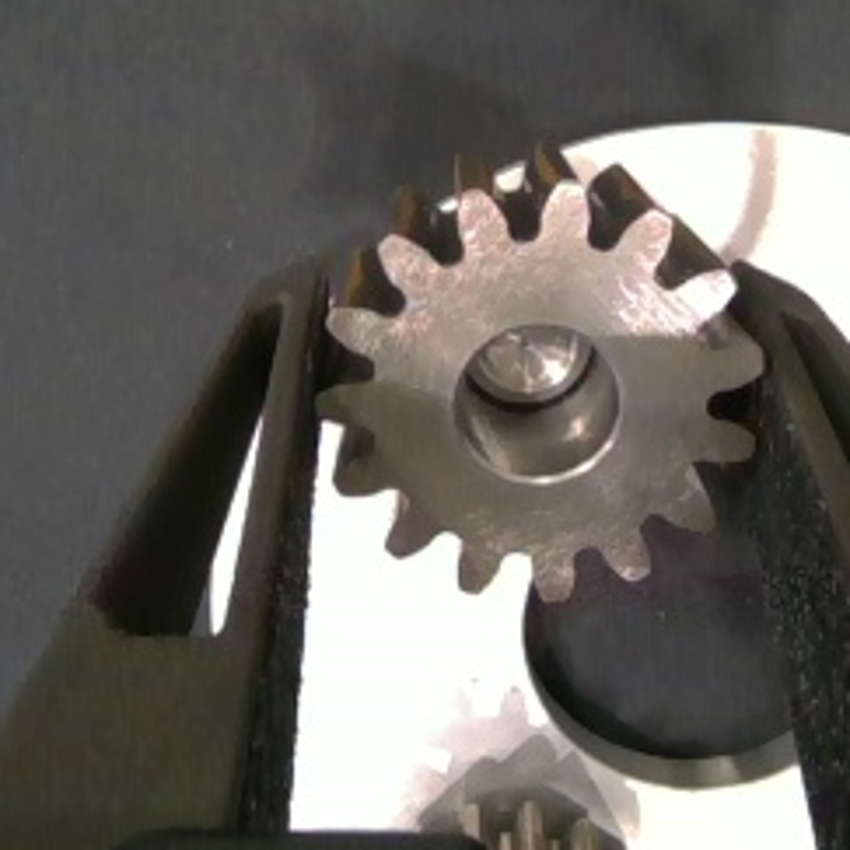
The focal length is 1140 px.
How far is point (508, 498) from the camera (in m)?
0.113
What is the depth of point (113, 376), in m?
0.160
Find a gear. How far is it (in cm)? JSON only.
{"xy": [533, 320], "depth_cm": 10.6}
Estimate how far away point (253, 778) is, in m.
0.070
